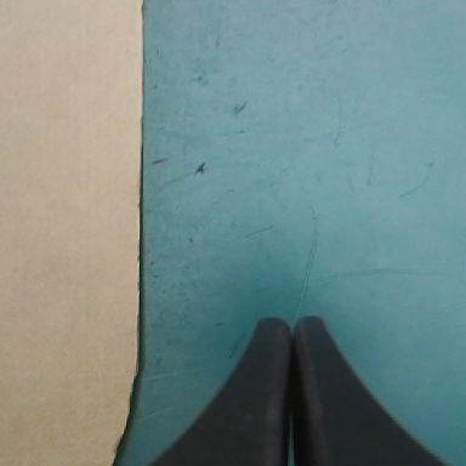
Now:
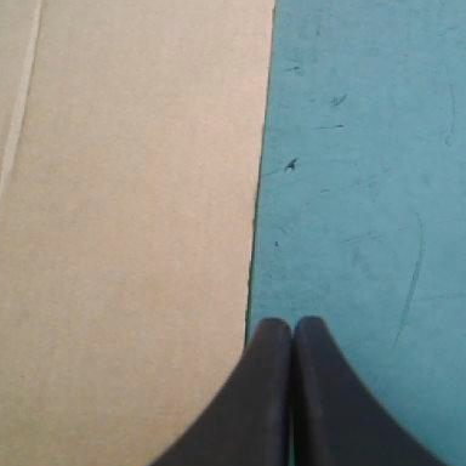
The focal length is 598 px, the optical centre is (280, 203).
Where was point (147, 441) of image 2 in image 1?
[88, 418]
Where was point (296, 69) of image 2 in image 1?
[200, 79]
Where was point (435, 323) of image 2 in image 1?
[327, 300]
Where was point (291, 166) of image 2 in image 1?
[201, 170]
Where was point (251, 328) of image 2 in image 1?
[173, 315]
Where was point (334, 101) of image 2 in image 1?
[236, 108]
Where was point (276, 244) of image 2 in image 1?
[190, 241]
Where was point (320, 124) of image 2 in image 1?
[225, 130]
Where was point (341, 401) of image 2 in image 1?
on the gripper
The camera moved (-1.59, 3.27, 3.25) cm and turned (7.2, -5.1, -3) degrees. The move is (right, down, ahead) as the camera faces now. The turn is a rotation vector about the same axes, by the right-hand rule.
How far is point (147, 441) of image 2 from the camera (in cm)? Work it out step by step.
Same point in image 1: (88, 418)
Lens distortion: small
With the camera's turn undone = (88, 418) rotated by (-7.2, 5.1, 3) degrees = (124, 491)
Parallax in y = 491 − 441 = 50 px
Pixels from centre = 491 − 203 = 288 px
Depth = (focal length × move down − pixels from centre × move ahead) / parallax = (598 × 3.27 − 288 × 3.25) / 50 = (1955.46 − 936) / 50 = 1019.46 / 50 = 20.4 cm
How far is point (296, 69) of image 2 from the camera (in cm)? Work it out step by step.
Same point in image 1: (200, 79)
Lens distortion: small
With the camera's turn undone = (200, 79) rotated by (-7.2, 5.1, 3) degrees = (259, 154)
Parallax in y = 154 − 69 = 85 px
Pixels from centre = 154 − 203 = -49 px
Depth = (focal length × move down − pixels from centre × move ahead) / parallax = (598 × 3.27 − (-49) × 3.25) / 85 = (1955.46 − (-159.25)) / 85 = 2114.71 / 85 = 24.9 cm
